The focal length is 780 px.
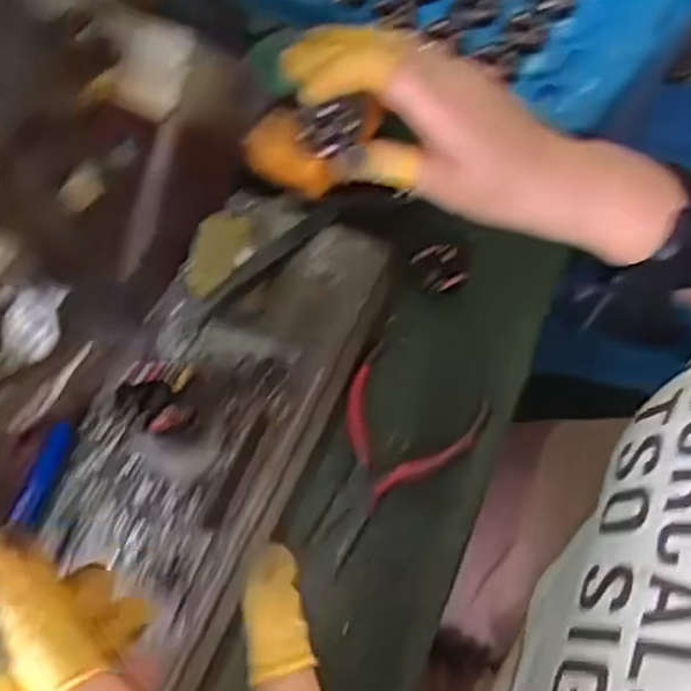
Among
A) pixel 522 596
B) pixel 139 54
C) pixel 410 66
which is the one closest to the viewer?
pixel 139 54

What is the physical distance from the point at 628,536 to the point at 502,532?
0.735 feet

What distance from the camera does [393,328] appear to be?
1.431ft

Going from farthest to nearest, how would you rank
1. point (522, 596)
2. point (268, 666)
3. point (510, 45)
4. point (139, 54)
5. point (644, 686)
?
point (522, 596) > point (510, 45) > point (644, 686) > point (268, 666) > point (139, 54)

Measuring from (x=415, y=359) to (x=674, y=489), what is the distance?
0.166 m

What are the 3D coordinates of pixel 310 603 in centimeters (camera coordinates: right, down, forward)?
(-1.7, 12.1, 37.1)

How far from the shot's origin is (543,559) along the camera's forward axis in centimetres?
53.6

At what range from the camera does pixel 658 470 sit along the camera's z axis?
1.071 feet

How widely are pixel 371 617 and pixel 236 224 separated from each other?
20.3 centimetres

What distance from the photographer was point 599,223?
0.392 meters

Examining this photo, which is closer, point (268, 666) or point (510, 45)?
point (268, 666)

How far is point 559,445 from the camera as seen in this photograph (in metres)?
0.571

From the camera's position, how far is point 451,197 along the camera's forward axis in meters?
0.381

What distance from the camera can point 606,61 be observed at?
1.580 feet

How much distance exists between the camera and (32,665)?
0.212m

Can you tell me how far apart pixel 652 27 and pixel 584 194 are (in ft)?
0.632

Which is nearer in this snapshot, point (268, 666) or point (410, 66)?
point (268, 666)

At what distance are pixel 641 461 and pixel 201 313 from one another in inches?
8.41

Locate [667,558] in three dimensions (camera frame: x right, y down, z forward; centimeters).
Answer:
(12.2, 8.1, 30.0)

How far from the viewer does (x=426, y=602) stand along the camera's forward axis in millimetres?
377

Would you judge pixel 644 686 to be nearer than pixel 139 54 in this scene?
No

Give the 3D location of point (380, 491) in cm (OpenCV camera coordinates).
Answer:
(1.7, 7.1, 38.6)

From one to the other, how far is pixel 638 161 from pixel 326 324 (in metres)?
0.180
